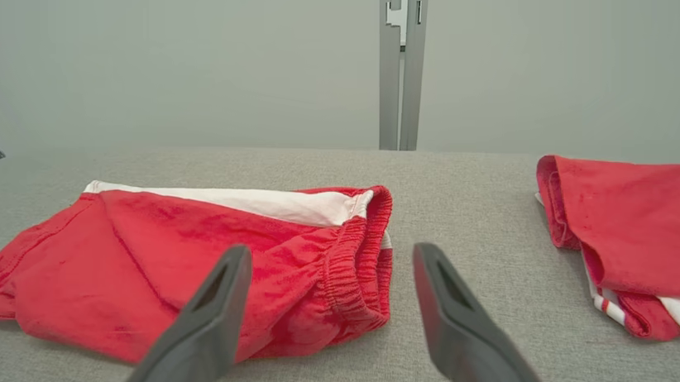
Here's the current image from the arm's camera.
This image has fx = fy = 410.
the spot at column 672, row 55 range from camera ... 67.4cm.
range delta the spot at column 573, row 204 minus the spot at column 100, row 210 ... -5.0cm.
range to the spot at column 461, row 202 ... 37.8cm.
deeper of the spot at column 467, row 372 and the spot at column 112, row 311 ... The spot at column 112, row 311.
